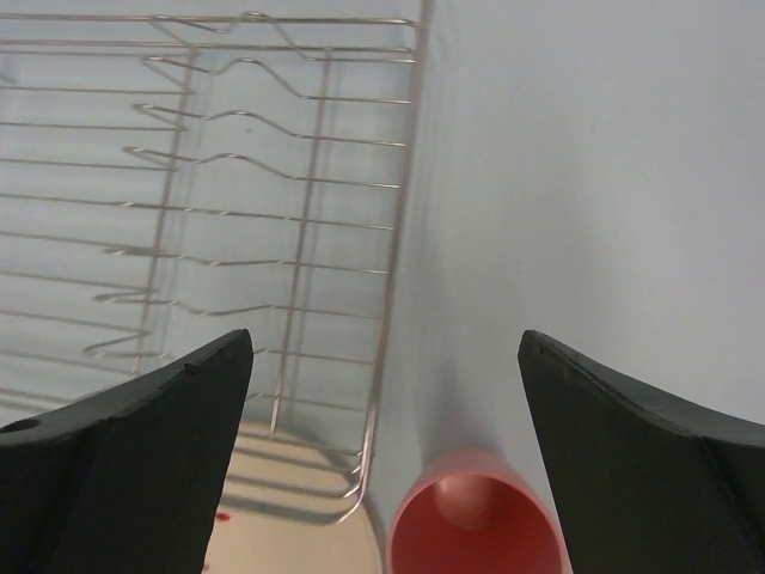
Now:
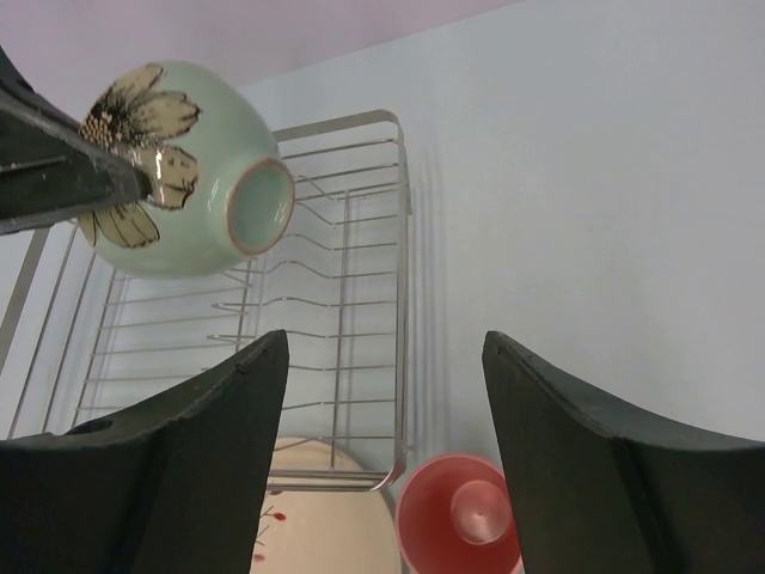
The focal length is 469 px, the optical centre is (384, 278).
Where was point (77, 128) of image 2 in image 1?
moved
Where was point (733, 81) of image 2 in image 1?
out of view
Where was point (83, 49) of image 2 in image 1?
out of view
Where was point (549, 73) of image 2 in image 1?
out of view
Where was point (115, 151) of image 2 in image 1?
moved
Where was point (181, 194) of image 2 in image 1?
moved
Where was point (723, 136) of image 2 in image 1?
out of view
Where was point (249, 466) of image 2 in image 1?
on the gripper
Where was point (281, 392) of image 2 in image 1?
on the gripper
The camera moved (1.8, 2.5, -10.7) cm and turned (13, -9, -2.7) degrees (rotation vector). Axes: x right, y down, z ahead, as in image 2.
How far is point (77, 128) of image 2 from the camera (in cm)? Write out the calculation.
In image 1: it moved, so can't triangulate
Depth ≈ 22.0 cm
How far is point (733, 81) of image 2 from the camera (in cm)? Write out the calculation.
In image 1: out of view, so can't triangulate
Depth ≈ 43.2 cm
